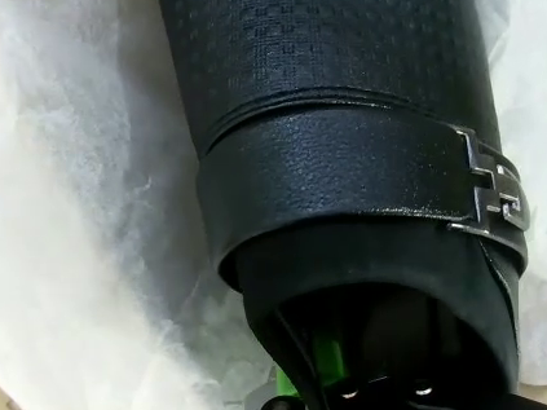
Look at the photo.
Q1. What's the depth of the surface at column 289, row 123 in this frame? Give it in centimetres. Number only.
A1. 9.3

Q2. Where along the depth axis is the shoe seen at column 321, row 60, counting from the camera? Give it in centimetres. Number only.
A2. 9.4

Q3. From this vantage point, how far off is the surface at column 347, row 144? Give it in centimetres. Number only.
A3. 9.1

